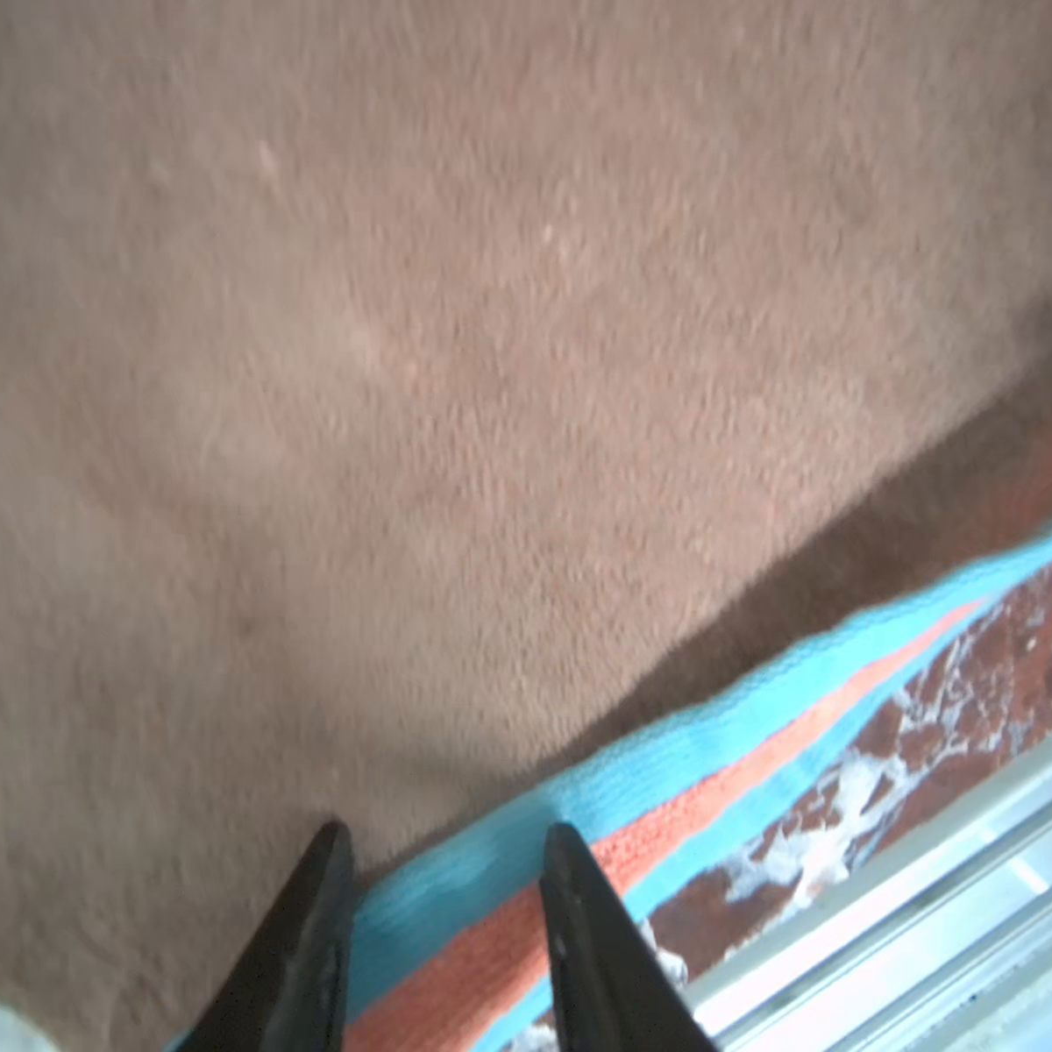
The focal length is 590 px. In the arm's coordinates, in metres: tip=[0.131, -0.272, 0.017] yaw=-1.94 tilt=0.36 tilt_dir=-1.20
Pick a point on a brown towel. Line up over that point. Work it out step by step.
Brown towel: at (261, 407)
Where the gripper would land: (432, 837)
Offset right in the image ≈ -0.023 m
Offset up in the image ≈ 0.067 m
Image right, in the arm's axes = (cos(yaw), sin(yaw)) = (cos(-1.94), sin(-1.94)) = (-0.361, -0.933)
Image up, in the arm's axes = (-sin(yaw), cos(yaw)) = (0.933, -0.361)
Move = offset right · image right + offset up · image up = -0.023 · (-0.361, -0.933) + 0.067 · (0.933, -0.361) = (0.071, -0.003) m
Target = tip + move = (0.131, -0.272) + (0.071, -0.003) = (0.202, -0.275) m
Distance to move = √(0.071² + (-0.003)²) = 0.071 m
Already lined up (within 0.02 m)? 0.071 ≥ 0.02, so no
